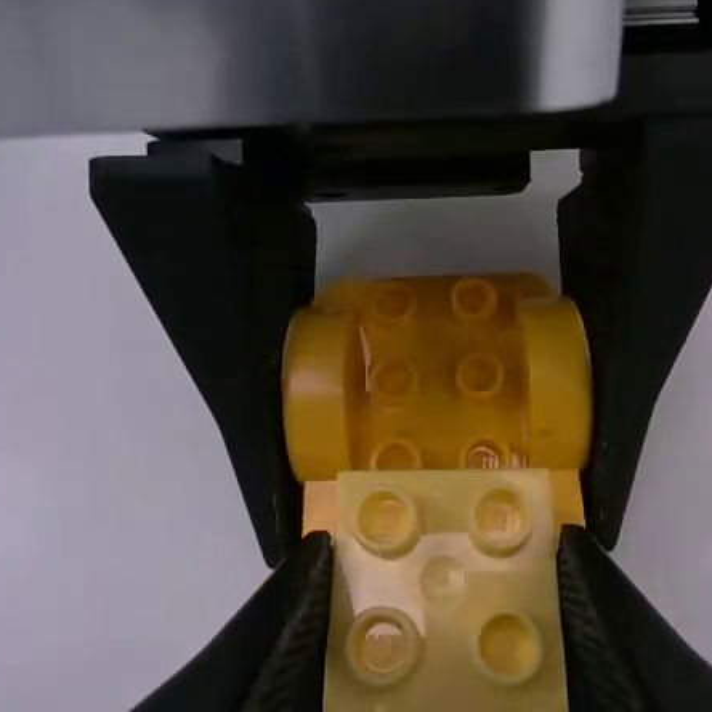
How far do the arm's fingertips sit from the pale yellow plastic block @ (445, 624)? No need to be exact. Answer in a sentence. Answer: The gap from the gripper tips to the pale yellow plastic block @ (445, 624) is around 1 cm.
